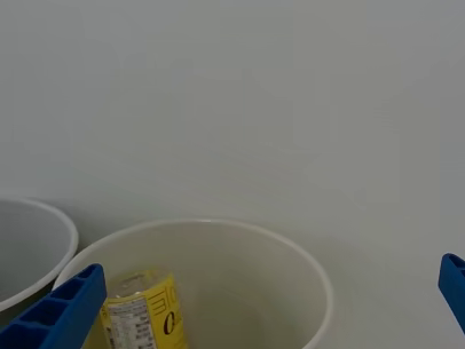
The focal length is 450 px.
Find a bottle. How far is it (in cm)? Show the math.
Position in the image: (142, 323)
Edges: (106, 339), (182, 322)
Apparent span = sqrt((182 - 106)**2 + (339 - 322)**2) = 78 px
Real span ~ 6.2 cm
Depth = focal length * real span / apparent span = 450 * 6.2 / 78 = 35.8 cm
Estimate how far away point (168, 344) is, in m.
0.370
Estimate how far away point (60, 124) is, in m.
0.431
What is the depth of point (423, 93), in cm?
40.4
